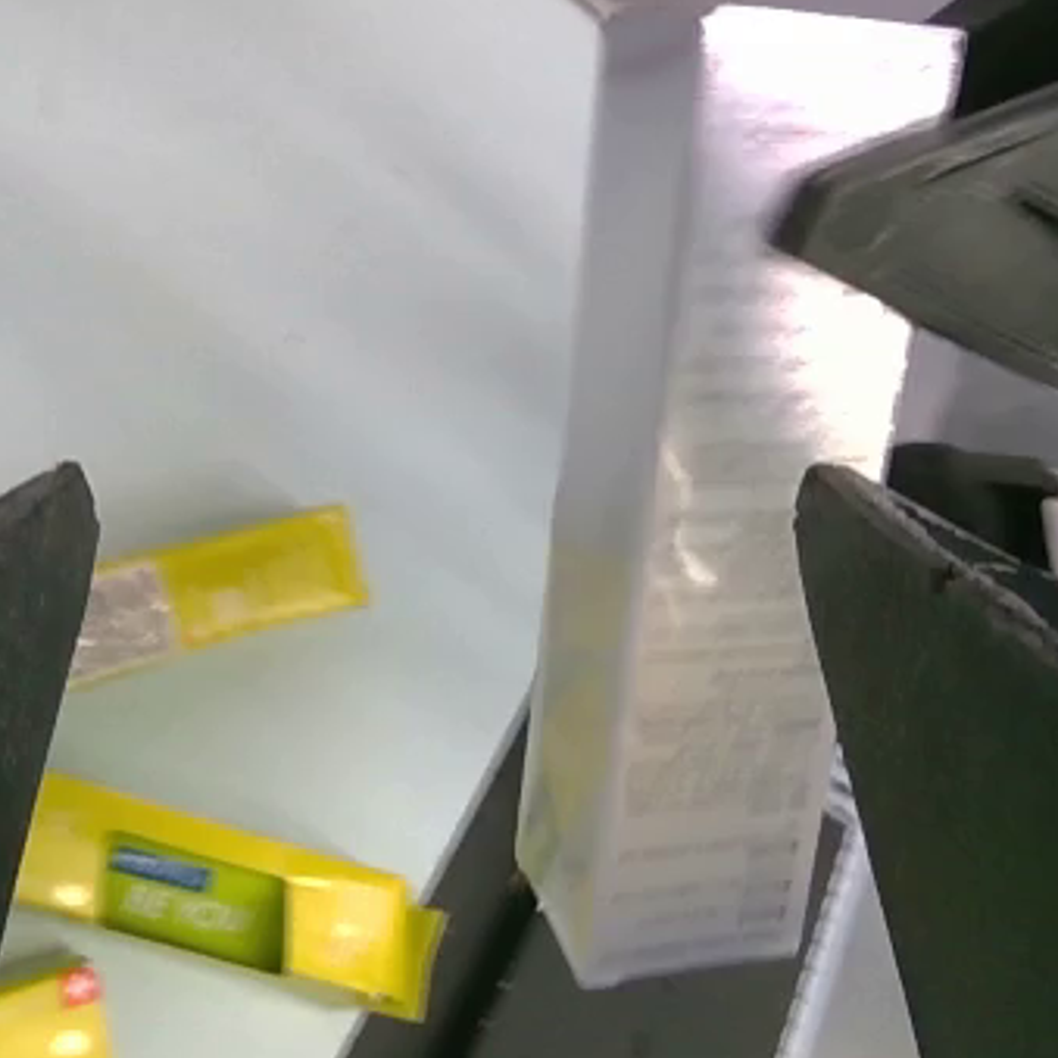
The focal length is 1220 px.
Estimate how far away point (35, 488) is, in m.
0.137
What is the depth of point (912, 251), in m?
0.189
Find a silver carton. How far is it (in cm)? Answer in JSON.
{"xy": [731, 372], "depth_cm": 18.9}
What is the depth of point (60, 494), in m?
0.140
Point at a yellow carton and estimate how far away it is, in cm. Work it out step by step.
Position in the image: (126, 866)
Edge pixels: (215, 955), (251, 835)
Size in the image = √((251 - 215)² + (955 - 835)²) = 125 px
Actual size ≈ 3.9 cm
Distance from the camera = focal length · actual size / size in the image = 1220 · 3.9 / 125 = 38.1 cm
